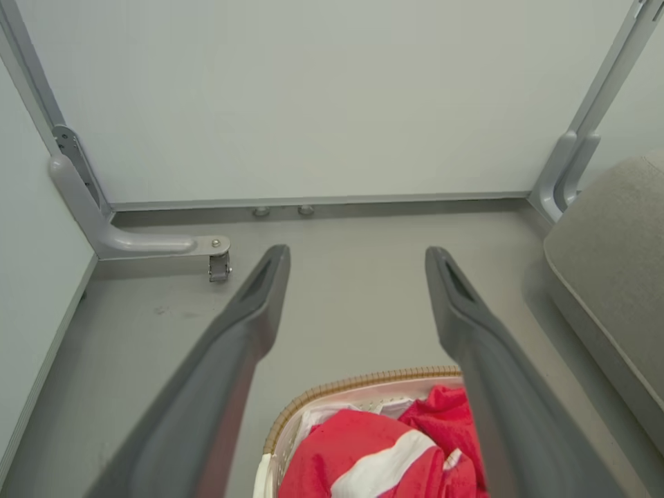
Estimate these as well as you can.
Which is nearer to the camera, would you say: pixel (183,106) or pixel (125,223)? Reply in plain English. When pixel (183,106) and pixel (125,223) are compared by distance to the camera, the closer is pixel (183,106).
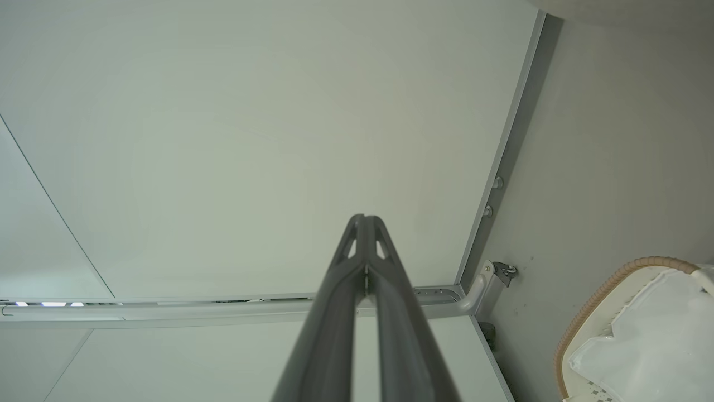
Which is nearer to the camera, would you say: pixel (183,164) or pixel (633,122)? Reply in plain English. When pixel (183,164) and pixel (633,122) are compared by distance to the camera, the closer is pixel (633,122).
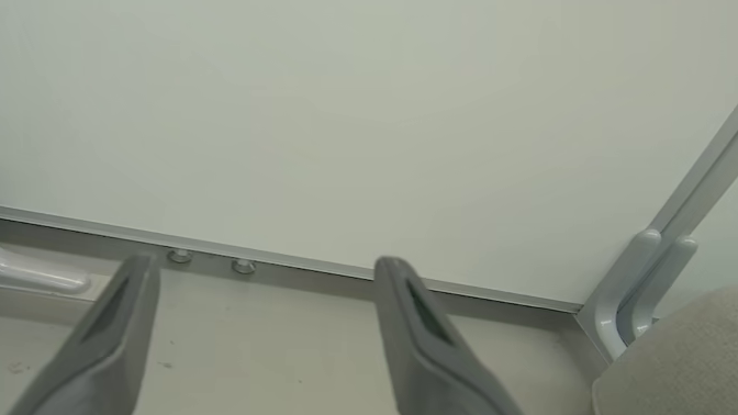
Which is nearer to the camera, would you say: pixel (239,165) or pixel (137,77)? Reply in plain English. When pixel (239,165) and pixel (137,77) are compared by distance to the camera, the closer is pixel (137,77).
